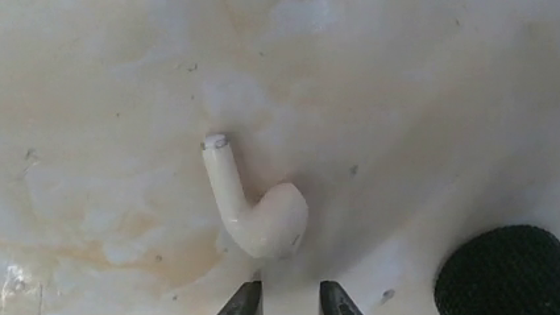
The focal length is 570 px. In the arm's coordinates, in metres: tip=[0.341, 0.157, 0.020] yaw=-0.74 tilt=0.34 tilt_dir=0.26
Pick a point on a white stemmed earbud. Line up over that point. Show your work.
White stemmed earbud: pixel (265, 227)
Spot straight below the gripper: (288, 281)
Offset right in the image ≈ -0.007 m
Offset up in the image ≈ 0.022 m
Image right, in the arm's axes = (cos(yaw), sin(yaw)) = (cos(-0.74), sin(-0.74)) = (0.738, -0.674)
Image up, in the arm's axes = (-sin(yaw), cos(yaw)) = (0.674, 0.738)
Move = offset right * image right + offset up * image up = -0.007 * (0.738, -0.674) + 0.022 * (0.674, 0.738) = (0.010, 0.021) m
Goal = tip + move = (0.341, 0.157) + (0.010, 0.021) = (0.351, 0.178) m
Length of the move = sqrt(0.010^2 + 0.021^2) = 0.023 m
Lined up already (within 0.02 m)? 0.023 >= 0.02, so no
